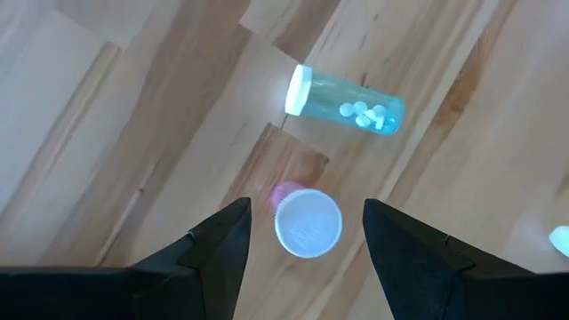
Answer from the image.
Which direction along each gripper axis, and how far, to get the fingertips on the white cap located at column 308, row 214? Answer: left by 0.001 m, down by 0.006 m, forward by 0.009 m
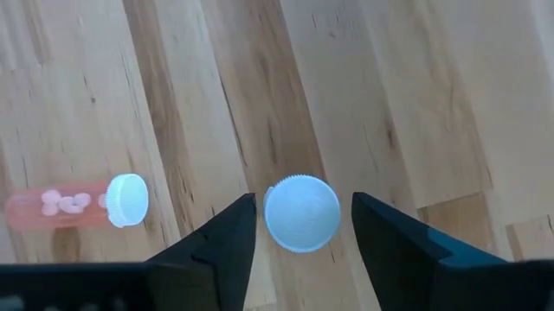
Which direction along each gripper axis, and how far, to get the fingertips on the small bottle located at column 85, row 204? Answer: left by 0.120 m, down by 0.024 m, forward by 0.039 m
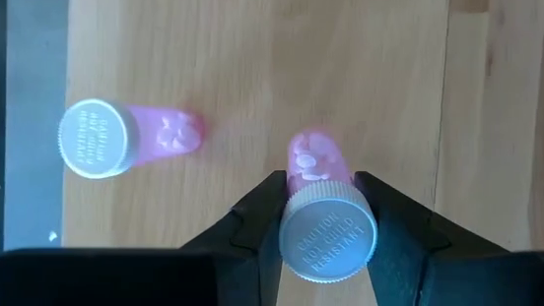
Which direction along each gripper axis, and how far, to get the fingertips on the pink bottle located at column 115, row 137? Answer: left by 0.068 m, up by 0.019 m, back by 0.002 m
